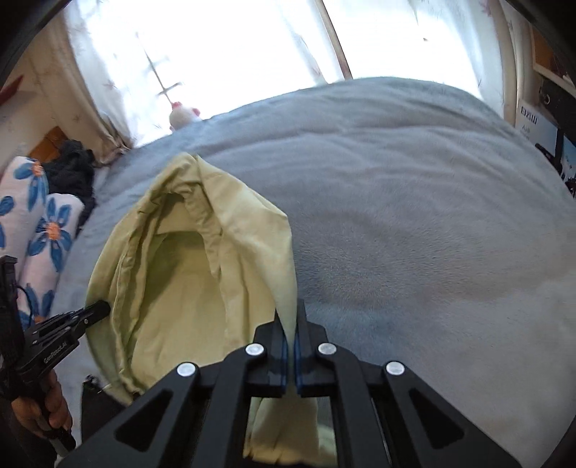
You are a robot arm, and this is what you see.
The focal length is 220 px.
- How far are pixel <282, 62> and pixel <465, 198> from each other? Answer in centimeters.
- It's about 77.6 centimeters.
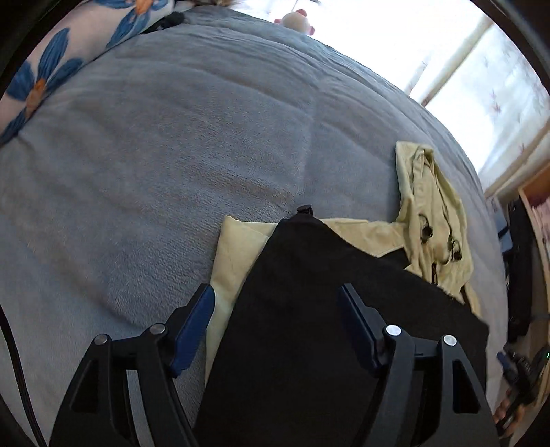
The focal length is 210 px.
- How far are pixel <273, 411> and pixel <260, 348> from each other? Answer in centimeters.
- It's about 5.4 centimeters.
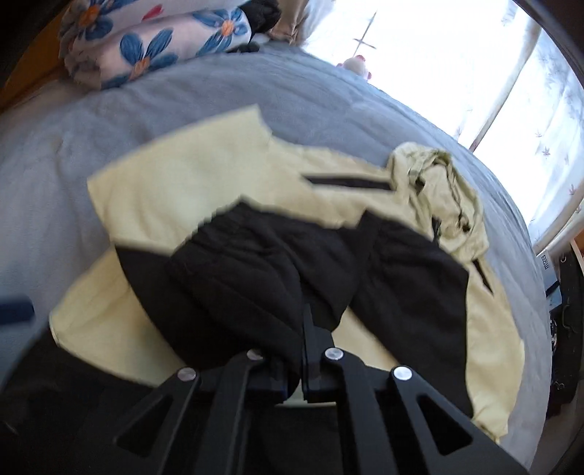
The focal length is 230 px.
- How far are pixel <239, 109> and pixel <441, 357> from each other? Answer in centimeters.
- It's about 45.5 centimeters.
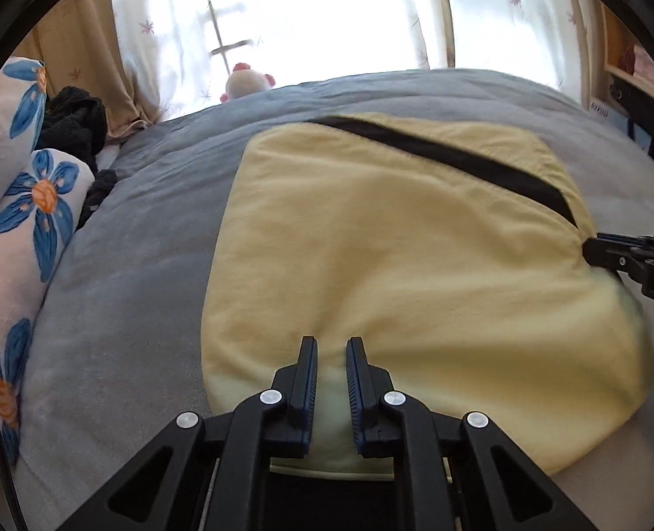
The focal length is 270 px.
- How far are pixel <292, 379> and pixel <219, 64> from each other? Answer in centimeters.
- It's about 105.2 centimeters.
